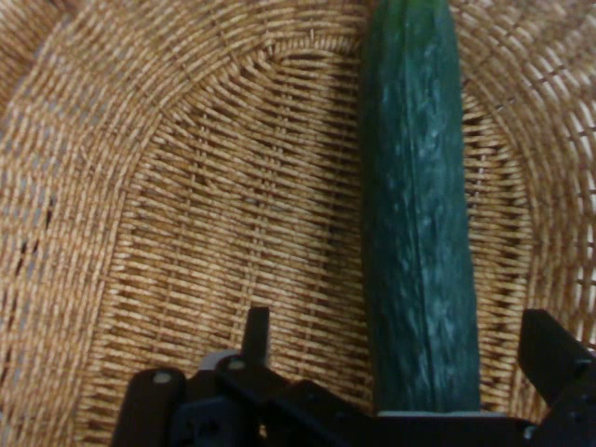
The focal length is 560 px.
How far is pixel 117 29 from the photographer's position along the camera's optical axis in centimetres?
22.3

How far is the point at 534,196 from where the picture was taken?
0.228 m

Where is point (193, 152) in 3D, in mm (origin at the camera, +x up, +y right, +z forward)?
(31, -46, 247)

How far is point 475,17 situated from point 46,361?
0.714ft

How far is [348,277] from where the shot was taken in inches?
9.21

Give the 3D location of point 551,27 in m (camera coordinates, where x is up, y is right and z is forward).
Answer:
(0.071, 0.092, 0.207)

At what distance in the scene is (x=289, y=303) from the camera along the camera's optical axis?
9.25 inches

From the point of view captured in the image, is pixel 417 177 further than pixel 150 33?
No

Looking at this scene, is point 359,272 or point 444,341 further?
point 359,272

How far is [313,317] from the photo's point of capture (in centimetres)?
23.3

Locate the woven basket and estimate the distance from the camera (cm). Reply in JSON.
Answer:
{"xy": [187, 205], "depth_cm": 24.0}

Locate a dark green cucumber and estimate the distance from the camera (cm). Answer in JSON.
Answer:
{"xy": [416, 214], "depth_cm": 19.7}

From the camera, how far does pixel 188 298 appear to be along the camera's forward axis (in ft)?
0.777

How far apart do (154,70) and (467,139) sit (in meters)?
0.133

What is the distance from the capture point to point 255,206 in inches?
9.45

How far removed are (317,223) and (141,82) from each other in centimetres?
9.4

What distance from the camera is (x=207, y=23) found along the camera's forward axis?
0.774 ft

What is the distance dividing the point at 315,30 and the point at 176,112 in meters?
0.069
